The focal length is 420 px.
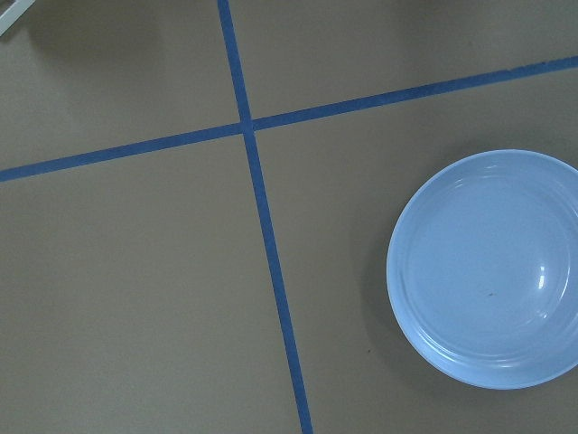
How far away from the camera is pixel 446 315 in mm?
358

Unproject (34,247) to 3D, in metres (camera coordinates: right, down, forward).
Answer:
(-0.214, 0.023, 0.353)

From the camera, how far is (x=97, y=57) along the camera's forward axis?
0.35 m

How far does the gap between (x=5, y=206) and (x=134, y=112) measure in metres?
0.13

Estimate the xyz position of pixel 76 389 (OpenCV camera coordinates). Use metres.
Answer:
(-0.181, 0.145, 0.357)

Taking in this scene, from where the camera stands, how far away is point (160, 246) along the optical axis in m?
0.36

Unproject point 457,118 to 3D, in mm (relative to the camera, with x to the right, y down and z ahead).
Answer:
(145, -87, 362)

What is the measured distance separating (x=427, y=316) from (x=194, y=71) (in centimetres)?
28.6

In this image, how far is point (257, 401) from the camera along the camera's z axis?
14.22 inches

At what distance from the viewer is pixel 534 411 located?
14.58 inches

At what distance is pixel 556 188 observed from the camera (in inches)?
13.80

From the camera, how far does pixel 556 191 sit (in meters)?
0.35

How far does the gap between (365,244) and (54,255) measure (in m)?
0.26

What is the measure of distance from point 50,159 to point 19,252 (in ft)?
0.27

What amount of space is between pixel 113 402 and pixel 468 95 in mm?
402

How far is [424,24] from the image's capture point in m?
0.36

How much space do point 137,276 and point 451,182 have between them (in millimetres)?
276

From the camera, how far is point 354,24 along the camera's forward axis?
0.36 metres
